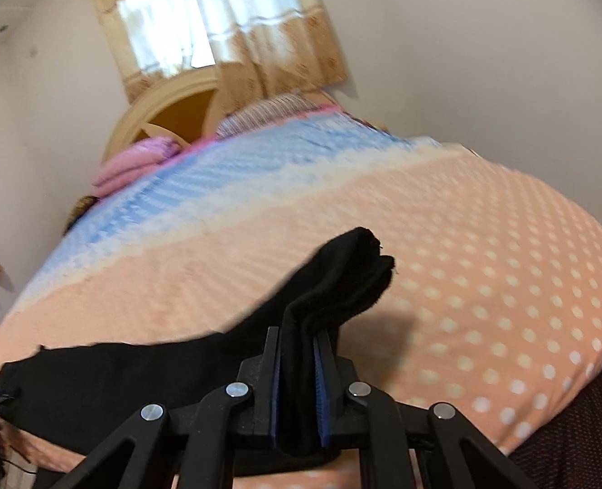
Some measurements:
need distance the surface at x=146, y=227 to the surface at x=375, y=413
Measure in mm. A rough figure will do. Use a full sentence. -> The estimated distance from the surface at x=375, y=413 to the surface at x=146, y=227 is 752 mm.
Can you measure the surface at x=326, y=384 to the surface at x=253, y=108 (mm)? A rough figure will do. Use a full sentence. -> From the surface at x=326, y=384 to the surface at x=253, y=108 it is 1714 mm.
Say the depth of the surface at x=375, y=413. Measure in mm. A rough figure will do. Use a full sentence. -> Along the camera's viewing axis, the surface at x=375, y=413 is 63 mm out.
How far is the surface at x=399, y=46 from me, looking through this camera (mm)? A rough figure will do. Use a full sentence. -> The z-distance from the camera to the surface at x=399, y=46 is 1494 mm.
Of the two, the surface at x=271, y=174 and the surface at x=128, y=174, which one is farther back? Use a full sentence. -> Of the surface at x=271, y=174 and the surface at x=128, y=174, the one sitting further away is the surface at x=128, y=174.
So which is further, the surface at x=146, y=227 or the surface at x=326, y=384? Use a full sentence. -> Of the surface at x=146, y=227 and the surface at x=326, y=384, the more distant from the viewpoint is the surface at x=146, y=227.
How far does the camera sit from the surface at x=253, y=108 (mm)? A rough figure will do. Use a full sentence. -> In this image, the depth of the surface at x=253, y=108 is roughly 1526 mm.
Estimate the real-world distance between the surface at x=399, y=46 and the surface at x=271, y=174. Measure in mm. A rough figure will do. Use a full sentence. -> distance from the surface at x=399, y=46 to the surface at x=271, y=174 is roughly 1664 mm
